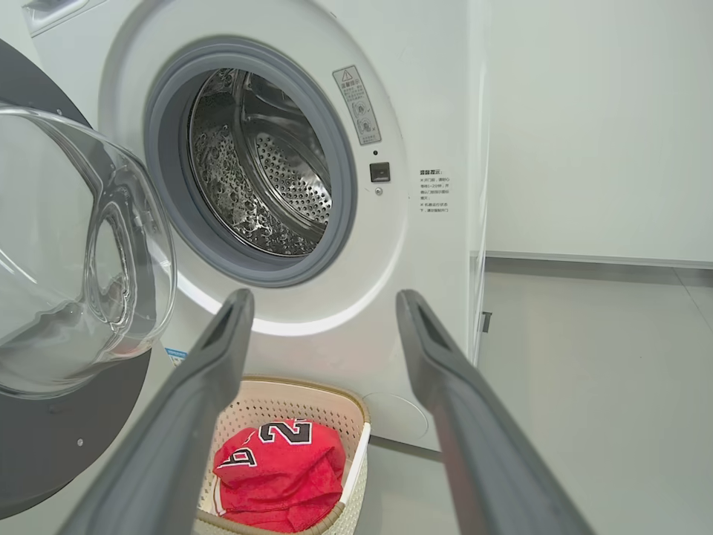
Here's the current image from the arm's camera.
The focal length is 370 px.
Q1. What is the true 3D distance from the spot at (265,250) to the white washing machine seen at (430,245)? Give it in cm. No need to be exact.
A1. 26

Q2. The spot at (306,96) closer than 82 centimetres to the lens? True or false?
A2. True.

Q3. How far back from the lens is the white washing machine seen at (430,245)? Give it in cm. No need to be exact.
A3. 41

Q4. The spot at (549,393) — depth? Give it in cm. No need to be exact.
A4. 69

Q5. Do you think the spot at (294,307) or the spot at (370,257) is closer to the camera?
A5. spot at (370,257)

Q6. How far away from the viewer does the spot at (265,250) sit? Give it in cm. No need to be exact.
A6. 55

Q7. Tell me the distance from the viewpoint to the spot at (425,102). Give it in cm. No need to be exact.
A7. 34

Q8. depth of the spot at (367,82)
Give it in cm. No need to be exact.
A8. 36

